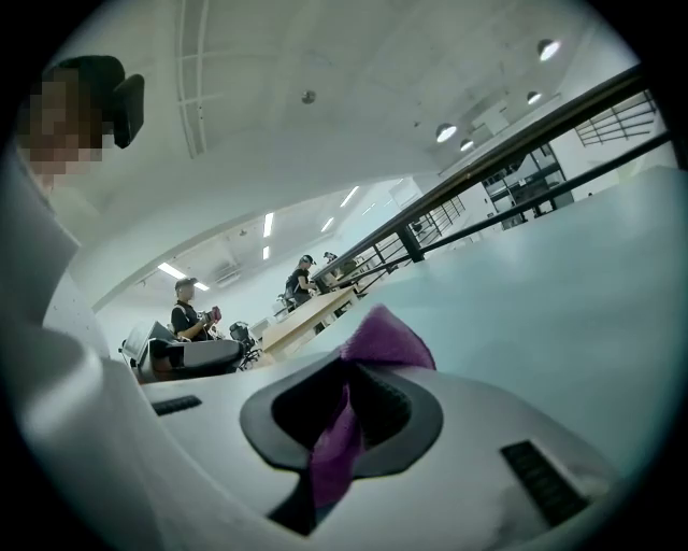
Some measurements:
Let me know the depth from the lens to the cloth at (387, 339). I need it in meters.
approx. 0.100 meters
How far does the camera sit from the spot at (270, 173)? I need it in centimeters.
approx. 217.3 centimeters
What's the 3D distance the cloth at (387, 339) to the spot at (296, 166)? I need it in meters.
approx. 3.032 meters
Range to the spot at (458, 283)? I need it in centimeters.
approx. 37.4 centimeters
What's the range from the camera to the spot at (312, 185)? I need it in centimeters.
approx. 255.7 centimeters
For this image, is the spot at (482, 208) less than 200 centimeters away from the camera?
no
